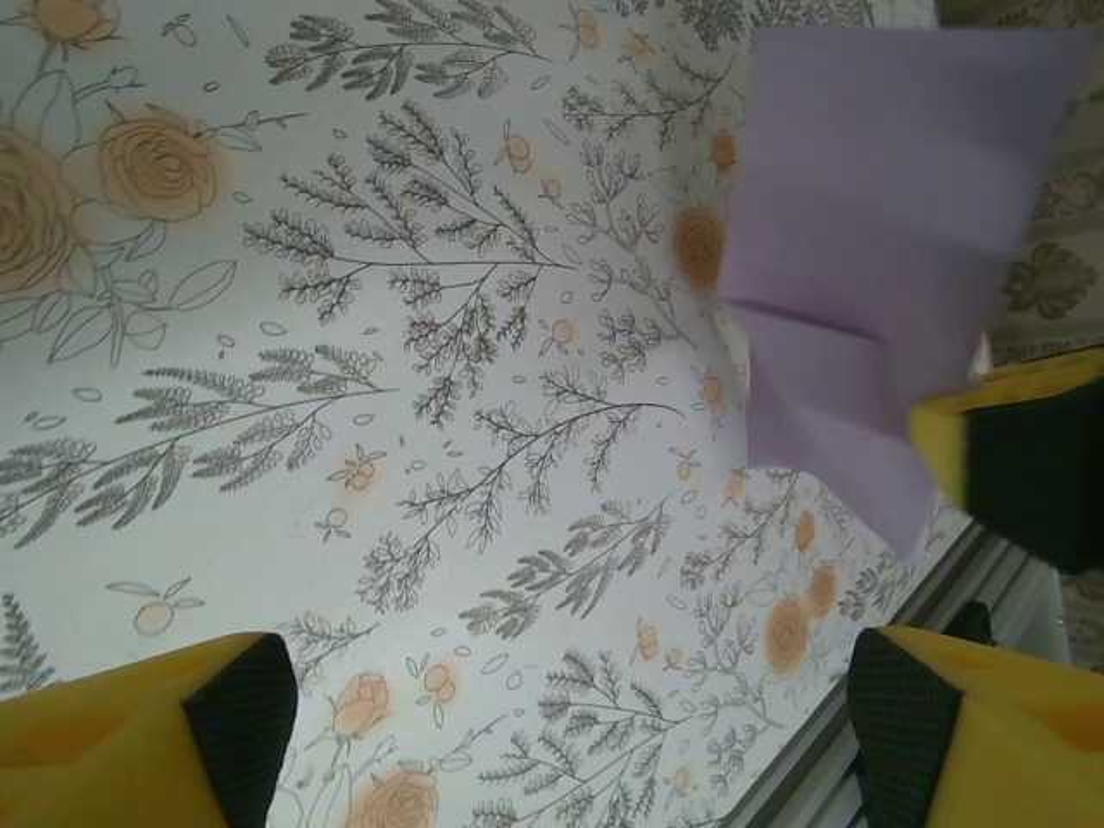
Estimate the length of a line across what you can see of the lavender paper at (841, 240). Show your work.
True size ≈ 9.8 cm
Edge pixels: (731, 202), (998, 295)
Size in pixels = √((998 − 731)² + (295 − 202)²) = 283 px
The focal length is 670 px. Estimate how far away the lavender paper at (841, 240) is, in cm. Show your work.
Distance from the camera = focal length × true size / size in pixels = 670 × 9.8 / 283 = 23.2 cm
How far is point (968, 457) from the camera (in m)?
0.211
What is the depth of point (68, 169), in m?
0.161
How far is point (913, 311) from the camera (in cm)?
23.5
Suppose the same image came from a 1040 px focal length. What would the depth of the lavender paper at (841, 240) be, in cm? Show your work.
Distance from the camera = focal length × true size / size in pixels = 1040 × 9.8 / 283 = 36.0 cm
